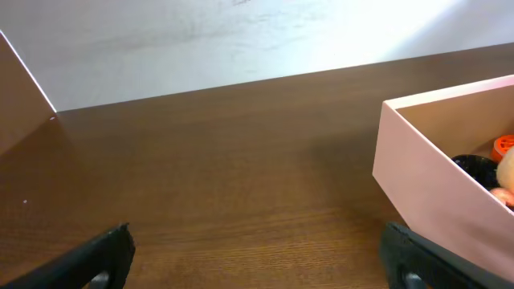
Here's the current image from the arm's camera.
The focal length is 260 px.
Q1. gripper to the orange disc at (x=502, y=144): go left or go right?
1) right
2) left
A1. 1

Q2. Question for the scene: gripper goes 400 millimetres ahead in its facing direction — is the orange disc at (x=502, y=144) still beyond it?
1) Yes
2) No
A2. 2

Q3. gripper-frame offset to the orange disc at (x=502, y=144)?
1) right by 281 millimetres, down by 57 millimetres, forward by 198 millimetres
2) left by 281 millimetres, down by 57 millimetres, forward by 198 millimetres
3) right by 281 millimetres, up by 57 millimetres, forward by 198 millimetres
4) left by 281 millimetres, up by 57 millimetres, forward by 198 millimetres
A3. 1

